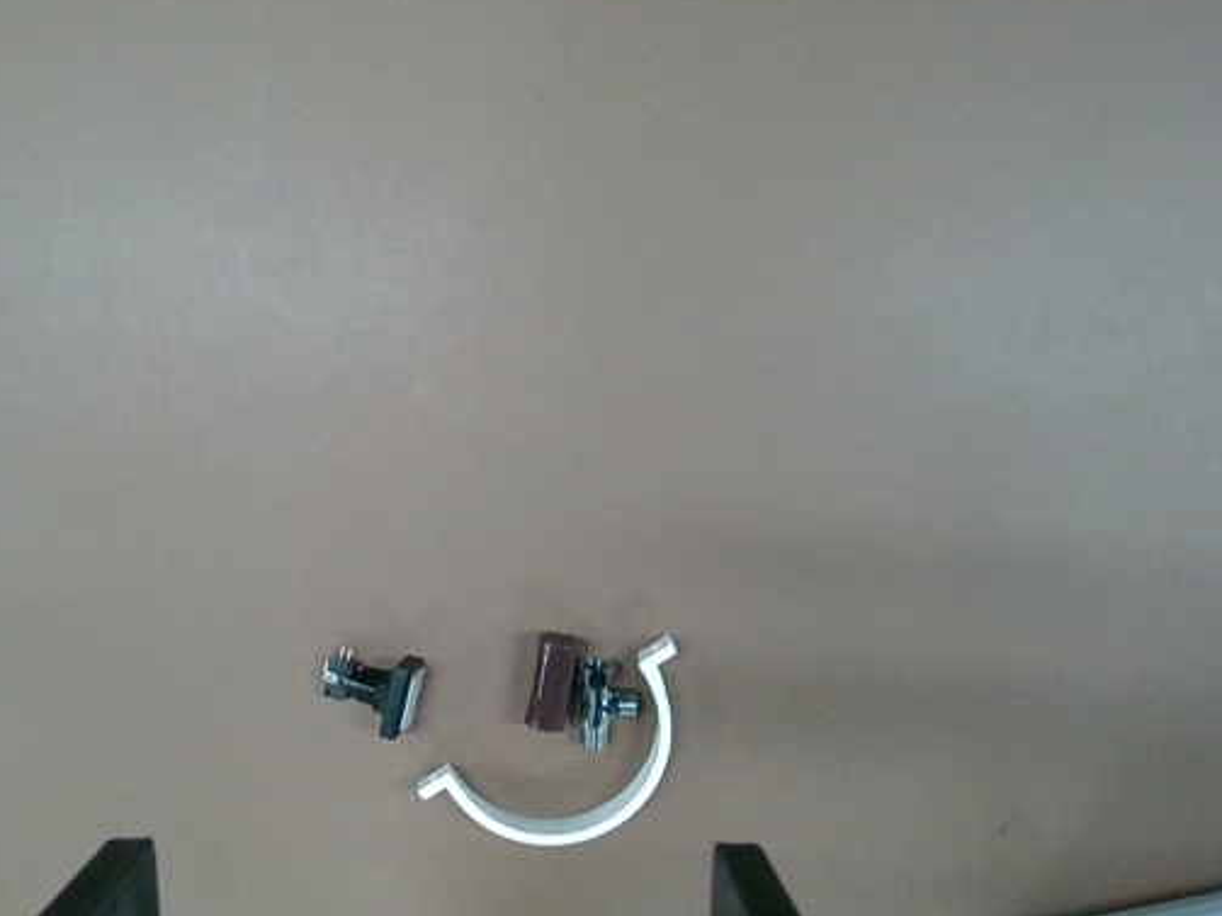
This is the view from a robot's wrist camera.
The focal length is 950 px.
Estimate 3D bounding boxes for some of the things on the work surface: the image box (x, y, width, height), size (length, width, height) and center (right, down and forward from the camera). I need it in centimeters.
black metal connector: [323, 649, 105, 90]; [6.6, 4.5, 3.1]; [-15.7, 15.4, 60.3] cm
black metal connector: [578, 658, 63, 93]; [5.5, 4.0, 2.1]; [-0.1, 16.1, 62.1] cm
white curved plastic part: [418, 634, 260, 212]; [19.3, 9.5, 2.6]; [-2.1, 20.4, 62.0] cm

